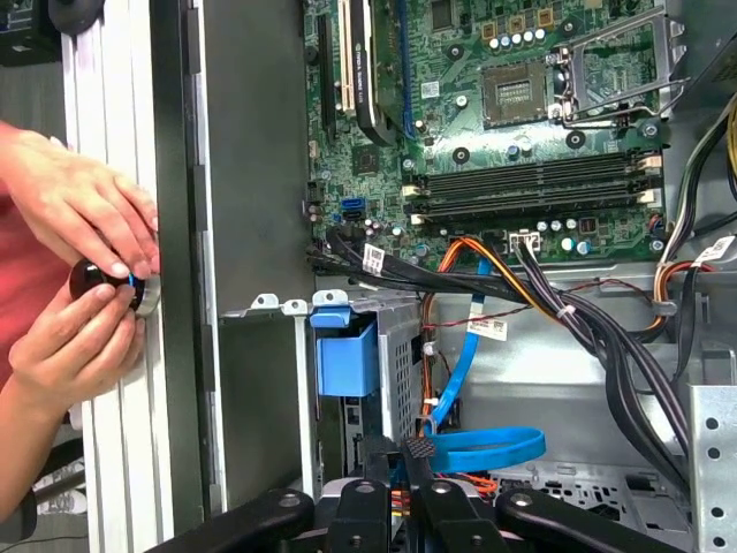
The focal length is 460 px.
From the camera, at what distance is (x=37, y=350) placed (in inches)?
15.20

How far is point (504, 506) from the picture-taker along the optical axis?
0.356ft

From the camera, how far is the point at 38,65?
1642mm

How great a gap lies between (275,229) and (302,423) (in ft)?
0.444

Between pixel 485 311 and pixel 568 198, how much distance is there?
91 mm

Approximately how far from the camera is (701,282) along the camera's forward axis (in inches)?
8.65

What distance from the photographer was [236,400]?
0.257 metres

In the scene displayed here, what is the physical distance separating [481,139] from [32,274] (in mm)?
558

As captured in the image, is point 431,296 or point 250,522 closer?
point 250,522

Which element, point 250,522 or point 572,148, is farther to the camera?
point 572,148

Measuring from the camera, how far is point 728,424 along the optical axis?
15.3cm

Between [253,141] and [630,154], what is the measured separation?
0.232m

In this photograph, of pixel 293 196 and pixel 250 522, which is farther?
pixel 293 196

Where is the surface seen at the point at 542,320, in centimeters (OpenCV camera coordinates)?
(12.7, 2.8, 32.6)

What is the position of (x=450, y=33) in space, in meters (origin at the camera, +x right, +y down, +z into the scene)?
(0.062, -0.179, 0.329)

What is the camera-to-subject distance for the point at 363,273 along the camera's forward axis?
29.0cm

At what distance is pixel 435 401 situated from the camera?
0.276 m

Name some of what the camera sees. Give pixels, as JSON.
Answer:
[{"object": "cables", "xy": [484, 328]}]
